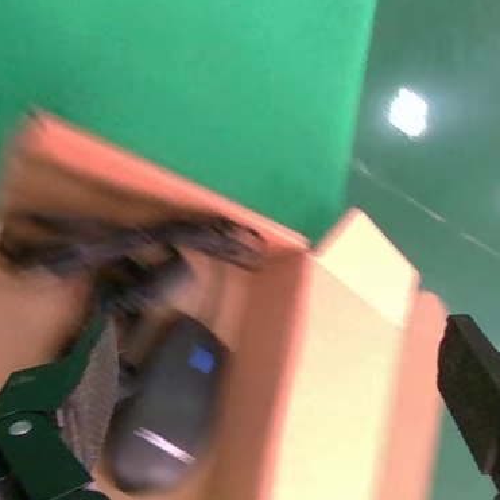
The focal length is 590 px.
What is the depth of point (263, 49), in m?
0.430
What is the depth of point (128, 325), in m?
0.349
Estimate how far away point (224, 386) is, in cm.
39.6
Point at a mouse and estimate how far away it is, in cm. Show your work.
Location: (159, 433)
Opposite edges: (125, 491), (213, 335)
Span in the image = sqrt((213 - 125)^2 + (491 - 335)^2) = 179 px
True span: about 11.0 cm
Distance from the camera = focal length * true span / span in the image = 590 * 11.0 / 179 = 36.3 cm
